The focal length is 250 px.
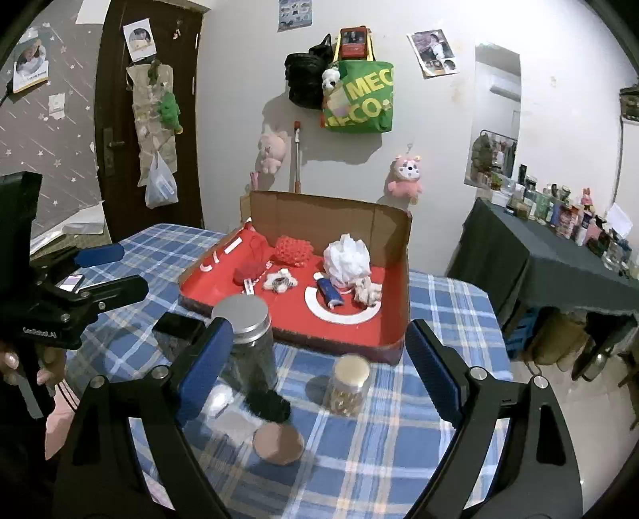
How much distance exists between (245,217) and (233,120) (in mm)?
1187

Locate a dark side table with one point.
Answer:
(559, 264)

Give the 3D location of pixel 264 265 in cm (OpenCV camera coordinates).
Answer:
(-10.7, 2.1, 48.8)

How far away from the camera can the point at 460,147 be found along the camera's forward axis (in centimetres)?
105.5

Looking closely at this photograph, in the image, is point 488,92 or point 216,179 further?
point 216,179

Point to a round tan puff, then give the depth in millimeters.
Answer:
(278,441), 206 millimeters

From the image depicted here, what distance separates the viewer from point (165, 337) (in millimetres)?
258

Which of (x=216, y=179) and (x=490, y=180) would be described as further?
(x=216, y=179)

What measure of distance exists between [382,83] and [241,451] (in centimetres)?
126.1

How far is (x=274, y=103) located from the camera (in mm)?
1242

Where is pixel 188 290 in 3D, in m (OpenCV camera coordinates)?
(-0.221, 0.061, 0.377)

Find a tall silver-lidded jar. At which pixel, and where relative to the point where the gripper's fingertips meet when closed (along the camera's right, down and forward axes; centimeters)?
(248, 343), offset (-6.4, 4.5, 8.0)

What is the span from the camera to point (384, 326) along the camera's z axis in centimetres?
37.0

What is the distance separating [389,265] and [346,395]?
0.348 metres

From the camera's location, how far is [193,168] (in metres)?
1.546

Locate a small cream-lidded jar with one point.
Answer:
[348, 383]

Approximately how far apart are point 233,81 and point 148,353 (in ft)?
5.215

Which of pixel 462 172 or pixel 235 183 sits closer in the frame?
pixel 462 172

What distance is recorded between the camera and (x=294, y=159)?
4.503ft

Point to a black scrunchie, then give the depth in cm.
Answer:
(270, 405), 23.0 cm

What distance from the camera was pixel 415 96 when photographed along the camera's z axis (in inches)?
39.62

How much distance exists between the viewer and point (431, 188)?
3.977 feet
